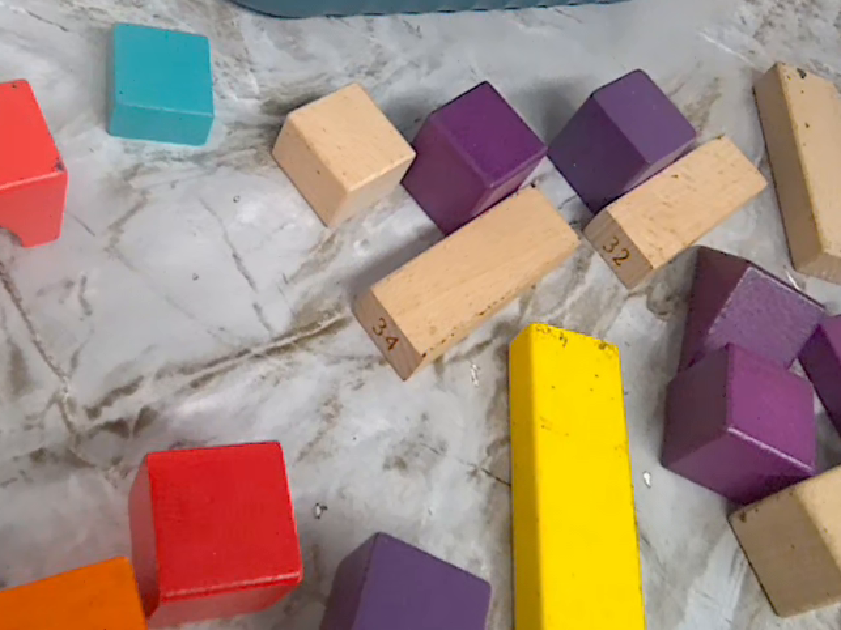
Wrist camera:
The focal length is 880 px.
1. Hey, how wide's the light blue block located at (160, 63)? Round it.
3cm.
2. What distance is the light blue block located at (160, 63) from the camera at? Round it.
25cm.
